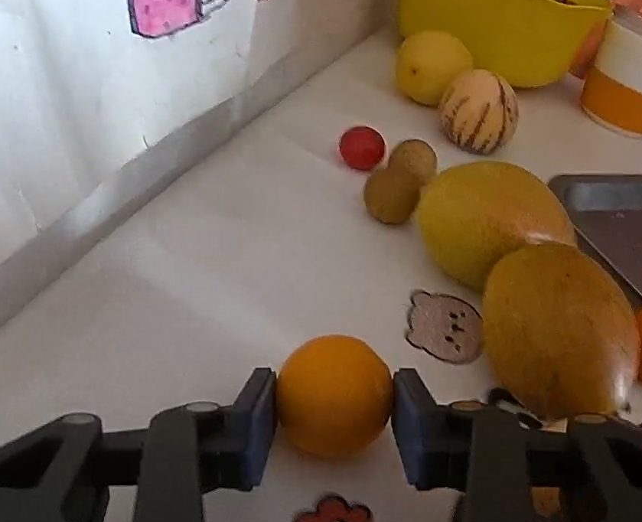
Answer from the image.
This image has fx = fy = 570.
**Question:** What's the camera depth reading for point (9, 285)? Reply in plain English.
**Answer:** Roughly 17.4cm from the viewpoint.

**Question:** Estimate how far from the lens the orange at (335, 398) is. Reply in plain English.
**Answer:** Maybe 13.7cm.

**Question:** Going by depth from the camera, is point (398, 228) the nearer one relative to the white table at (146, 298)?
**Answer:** No.

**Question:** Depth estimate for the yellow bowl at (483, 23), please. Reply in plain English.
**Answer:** That's 40.9cm.

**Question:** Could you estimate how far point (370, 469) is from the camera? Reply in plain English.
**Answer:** Roughly 16.3cm from the viewpoint.

